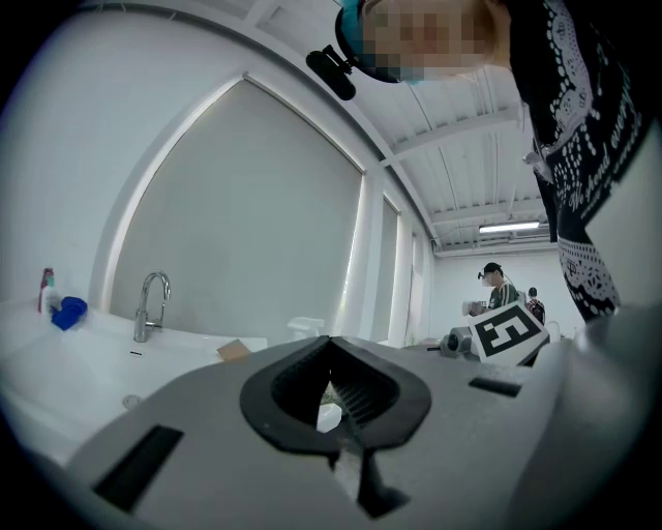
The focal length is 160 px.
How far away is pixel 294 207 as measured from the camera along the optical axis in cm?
107.7

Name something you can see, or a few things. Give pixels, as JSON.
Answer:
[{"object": "faucet", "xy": [150, 306]}]

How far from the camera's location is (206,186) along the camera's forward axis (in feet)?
2.118

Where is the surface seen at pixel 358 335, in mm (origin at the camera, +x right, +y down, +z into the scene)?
(255, 634, 1264)

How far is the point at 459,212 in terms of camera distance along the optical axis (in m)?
2.464

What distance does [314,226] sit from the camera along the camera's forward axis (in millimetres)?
1223

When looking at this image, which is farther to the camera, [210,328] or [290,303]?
[290,303]

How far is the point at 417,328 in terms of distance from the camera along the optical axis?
7.760 feet

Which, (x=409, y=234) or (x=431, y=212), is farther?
(x=431, y=212)

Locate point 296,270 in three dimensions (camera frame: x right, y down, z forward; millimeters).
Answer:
(-228, 56, 1080)

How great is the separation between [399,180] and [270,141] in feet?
6.941

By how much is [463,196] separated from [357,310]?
299.4cm

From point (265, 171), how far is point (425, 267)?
2982mm

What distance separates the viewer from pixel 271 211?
3.097 ft

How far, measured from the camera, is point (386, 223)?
7.265 ft

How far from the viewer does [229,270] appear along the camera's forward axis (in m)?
0.746

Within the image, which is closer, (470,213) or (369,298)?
(369,298)

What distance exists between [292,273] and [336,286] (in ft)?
1.604
